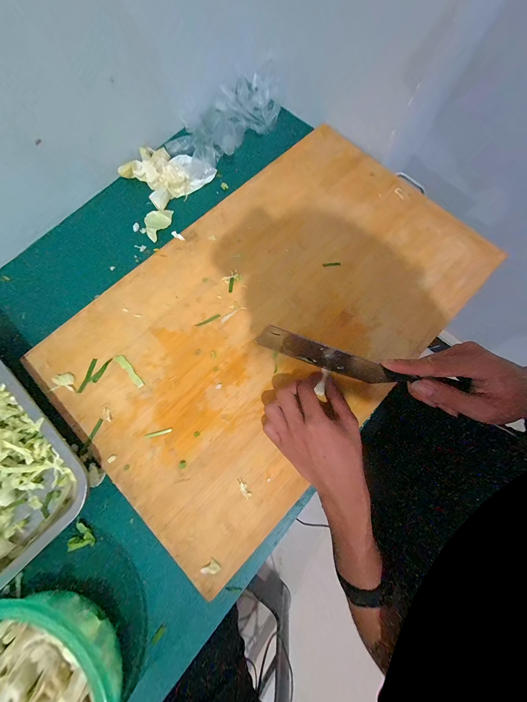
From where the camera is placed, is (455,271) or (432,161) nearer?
(455,271)

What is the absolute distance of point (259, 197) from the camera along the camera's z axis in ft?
1.339

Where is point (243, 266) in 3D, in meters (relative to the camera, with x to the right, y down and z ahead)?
(-0.032, -0.136, 0.371)

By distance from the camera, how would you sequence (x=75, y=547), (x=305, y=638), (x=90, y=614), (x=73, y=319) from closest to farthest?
(x=90, y=614)
(x=75, y=547)
(x=73, y=319)
(x=305, y=638)

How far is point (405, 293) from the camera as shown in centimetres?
36.8

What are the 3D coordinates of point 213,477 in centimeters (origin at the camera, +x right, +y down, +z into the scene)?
(-6.6, 16.6, 30.4)

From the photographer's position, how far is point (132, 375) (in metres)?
0.328

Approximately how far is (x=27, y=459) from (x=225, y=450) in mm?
258

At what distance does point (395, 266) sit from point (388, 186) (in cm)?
15.5

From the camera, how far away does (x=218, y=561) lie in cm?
27.7

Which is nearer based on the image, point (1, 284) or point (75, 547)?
point (75, 547)

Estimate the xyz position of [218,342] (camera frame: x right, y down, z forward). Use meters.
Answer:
(-0.067, -0.012, 0.342)

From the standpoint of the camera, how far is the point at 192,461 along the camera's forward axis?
0.307 meters

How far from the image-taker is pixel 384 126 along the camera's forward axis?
587 mm

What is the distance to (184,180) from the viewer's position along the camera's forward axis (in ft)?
1.347

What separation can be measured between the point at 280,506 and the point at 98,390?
29.1 cm

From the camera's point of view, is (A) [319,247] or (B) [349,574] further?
(A) [319,247]

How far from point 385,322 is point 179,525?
15.71 inches

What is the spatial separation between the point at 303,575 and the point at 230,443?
94.0 cm

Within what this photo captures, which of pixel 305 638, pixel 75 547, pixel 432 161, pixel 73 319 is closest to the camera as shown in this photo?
pixel 75 547

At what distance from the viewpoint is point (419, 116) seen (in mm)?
521

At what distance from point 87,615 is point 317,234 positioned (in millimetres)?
578

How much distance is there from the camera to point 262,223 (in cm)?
39.2
